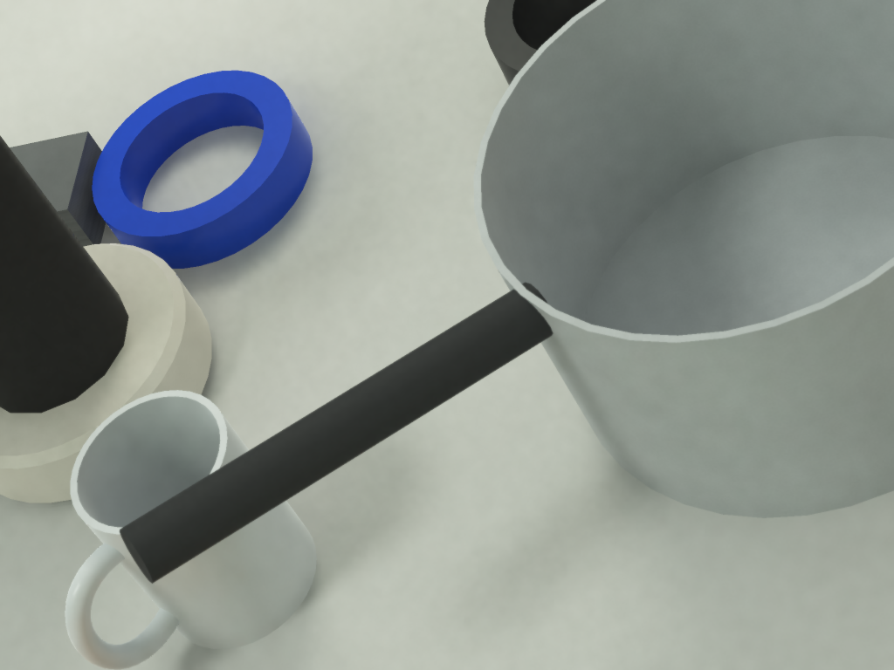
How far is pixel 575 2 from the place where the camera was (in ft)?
3.48

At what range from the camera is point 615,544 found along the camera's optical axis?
2.890 ft

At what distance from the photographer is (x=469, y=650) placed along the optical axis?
34.46 inches

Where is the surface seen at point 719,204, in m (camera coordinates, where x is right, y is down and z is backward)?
(0.116, -0.056, -0.966)

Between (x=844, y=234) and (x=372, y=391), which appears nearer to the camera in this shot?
(x=372, y=391)

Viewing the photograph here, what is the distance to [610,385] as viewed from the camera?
2.712ft

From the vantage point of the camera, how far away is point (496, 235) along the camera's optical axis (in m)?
0.86

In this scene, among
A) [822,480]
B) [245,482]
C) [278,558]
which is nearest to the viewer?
[245,482]

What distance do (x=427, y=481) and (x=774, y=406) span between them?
0.18 meters

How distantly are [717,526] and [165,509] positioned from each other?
0.22 metres

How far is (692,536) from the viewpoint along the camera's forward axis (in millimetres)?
870

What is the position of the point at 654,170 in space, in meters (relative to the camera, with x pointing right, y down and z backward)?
(0.088, -0.070, -0.966)

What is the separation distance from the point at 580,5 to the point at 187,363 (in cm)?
25.1

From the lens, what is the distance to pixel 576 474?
909 mm

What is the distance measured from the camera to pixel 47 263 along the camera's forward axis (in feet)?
3.13

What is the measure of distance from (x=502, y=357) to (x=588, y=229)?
15.0 cm

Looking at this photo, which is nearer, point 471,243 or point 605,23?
point 605,23

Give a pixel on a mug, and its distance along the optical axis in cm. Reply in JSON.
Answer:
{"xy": [210, 584], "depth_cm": 88.6}
